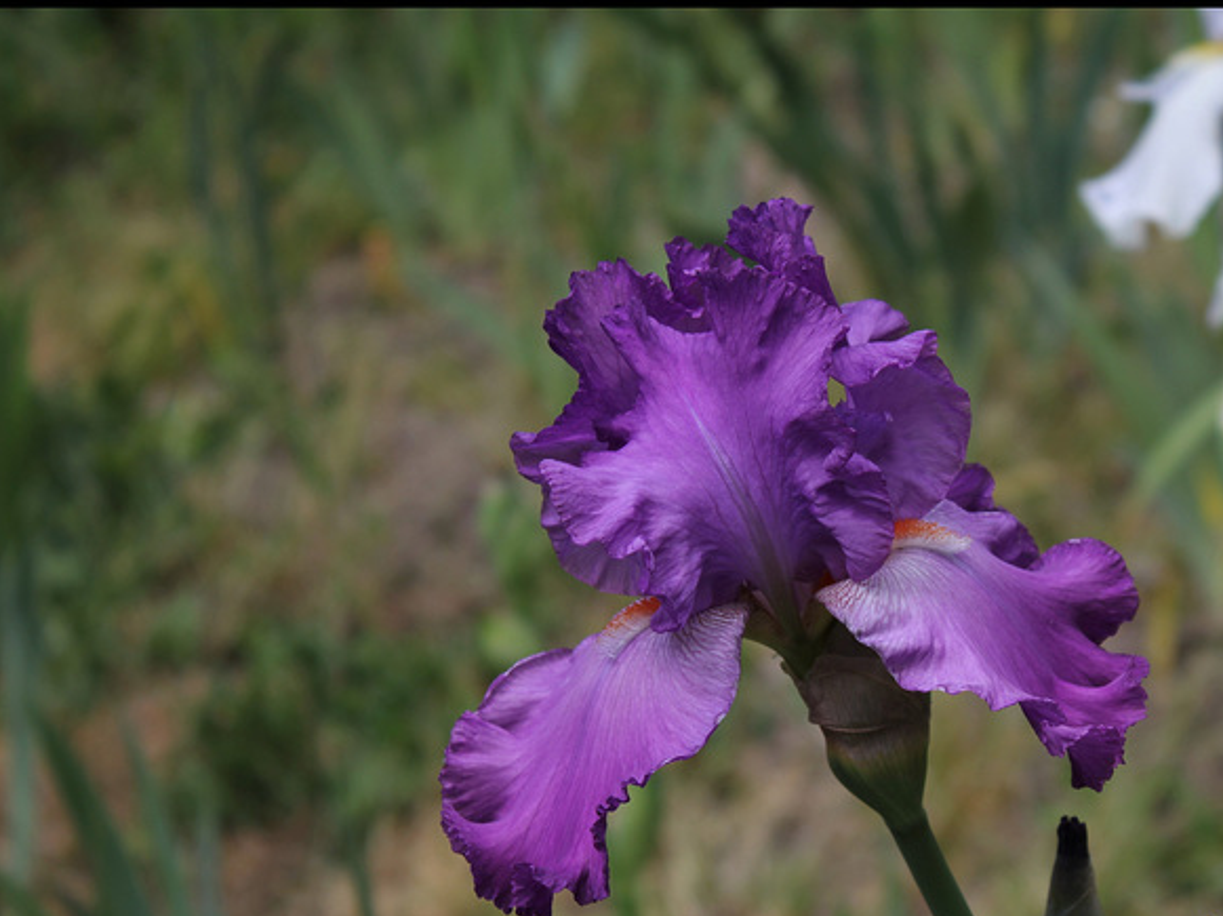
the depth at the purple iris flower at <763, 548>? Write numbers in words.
sixteen inches
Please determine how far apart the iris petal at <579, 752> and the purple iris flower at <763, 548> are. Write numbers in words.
two inches
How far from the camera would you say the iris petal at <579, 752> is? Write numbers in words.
fifteen inches
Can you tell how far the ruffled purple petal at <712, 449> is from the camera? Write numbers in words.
sixteen inches
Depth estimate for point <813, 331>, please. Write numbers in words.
fifteen inches
